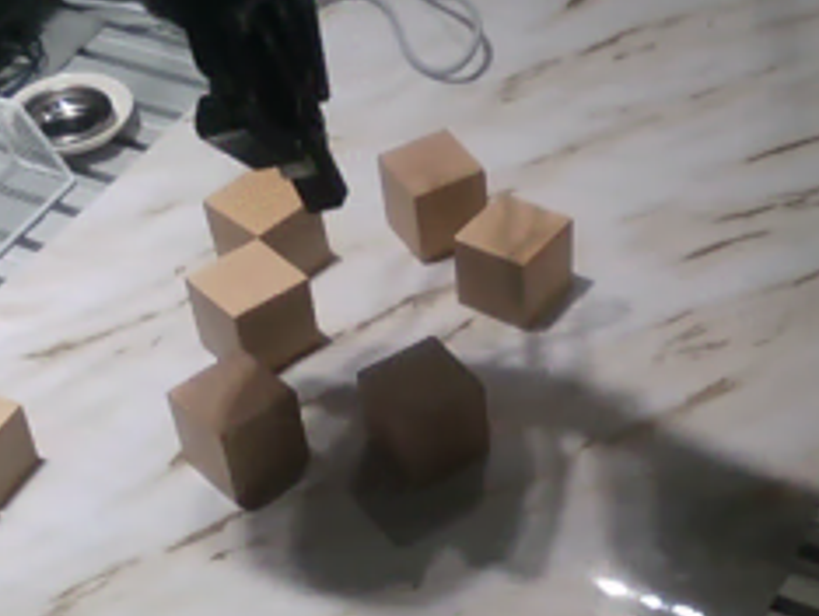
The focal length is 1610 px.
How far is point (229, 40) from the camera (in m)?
0.749
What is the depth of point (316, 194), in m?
0.827
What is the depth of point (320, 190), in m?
0.830
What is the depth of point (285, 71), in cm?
78.4
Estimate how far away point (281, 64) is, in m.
0.781
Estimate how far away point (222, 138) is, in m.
0.764
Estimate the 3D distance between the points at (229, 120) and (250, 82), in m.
0.030
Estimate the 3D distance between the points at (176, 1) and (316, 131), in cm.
11.3
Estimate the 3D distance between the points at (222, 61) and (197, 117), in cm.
2.9
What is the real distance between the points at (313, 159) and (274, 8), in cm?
7.6
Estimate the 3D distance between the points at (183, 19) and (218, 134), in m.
0.054
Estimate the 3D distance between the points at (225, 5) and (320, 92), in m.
0.099
